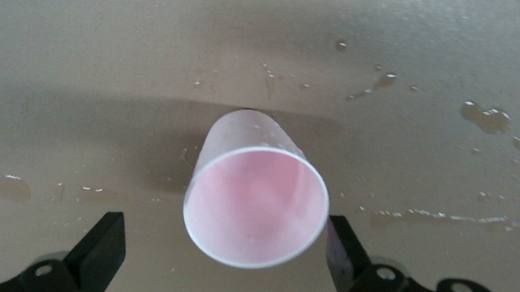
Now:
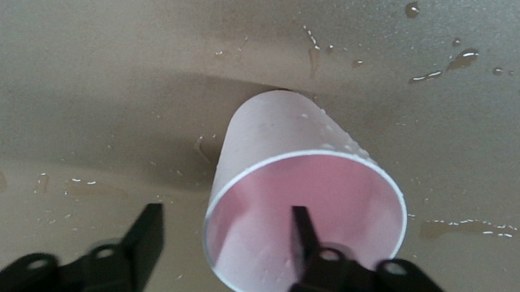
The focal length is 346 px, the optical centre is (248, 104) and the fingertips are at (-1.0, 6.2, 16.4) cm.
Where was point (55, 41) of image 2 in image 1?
[72, 78]
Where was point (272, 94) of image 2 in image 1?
[238, 112]
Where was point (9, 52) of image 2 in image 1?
[37, 88]
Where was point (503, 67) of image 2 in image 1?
[417, 85]
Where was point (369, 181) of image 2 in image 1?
[296, 171]
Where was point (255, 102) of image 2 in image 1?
[224, 119]
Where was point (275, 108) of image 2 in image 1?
[237, 122]
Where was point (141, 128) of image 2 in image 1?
[138, 143]
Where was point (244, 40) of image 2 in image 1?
[215, 72]
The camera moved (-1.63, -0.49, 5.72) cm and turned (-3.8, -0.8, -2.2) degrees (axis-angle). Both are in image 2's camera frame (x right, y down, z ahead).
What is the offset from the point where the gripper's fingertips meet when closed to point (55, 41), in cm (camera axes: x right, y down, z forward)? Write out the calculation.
In image 1: (72, 78)
Lens distortion: small
Corrected for the turn = (72, 78) rotated by (3.8, 0.8, 2.2) degrees = (78, 48)
Parallax in x = 78 − 55 = 23 px
Pixels from centre = 78 − 248 = -170 px
Depth = (focal length × move right − pixels from centre × move ahead) / parallax = (346 × (-1.63) − (-170) × 5.72) / 23 = (-563.98 − (-972.4)) / 23 = 408.42 / 23 = 17.8 cm
Right of the camera = (x − centre x) × depth / focal length = (55 − 248) × 17.8 / 346 = -9.9 cm
Down from the camera = (y − centre y) × depth / focal length = (41 − 104) × 17.8 / 346 = -3.2 cm
From the fingertips = (right, down, depth) − fingertips = (-9.9, -3.2, 17.8) − (-1.0, 6.2, 16.4) = (-8.9, -9.4, 1.4) cm
Would the fingertips close on that exact spot? no
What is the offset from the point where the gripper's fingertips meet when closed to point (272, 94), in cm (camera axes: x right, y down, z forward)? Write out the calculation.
In image 1: (238, 112)
Lens distortion: small
Corrected for the turn = (238, 112) rotated by (3.8, 0.8, 2.2) degrees = (243, 89)
Parallax in x = 243 − 272 = -29 px
Pixels from centre = 243 − 248 = -5 px
Depth = (focal length × move right − pixels from centre × move ahead) / parallax = (346 × (-1.63) − (-5) × 5.72) / (-29) = (-563.98 − (-28.6)) / (-29) = -535.38 / (-29) = 18.5 cm
Right of the camera = (x − centre x) × depth / focal length = (272 − 248) × 18.5 / 346 = 1.3 cm
Down from the camera = (y − centre y) × depth / focal length = (94 − 104) × 18.5 / 346 = -0.5 cm
From the fingertips = (right, down, depth) − fingertips = (1.3, -0.5, 18.5) − (-1.0, 6.2, 16.4) = (2.3, -6.7, 2.1) cm
Would the fingertips close on that exact spot? no
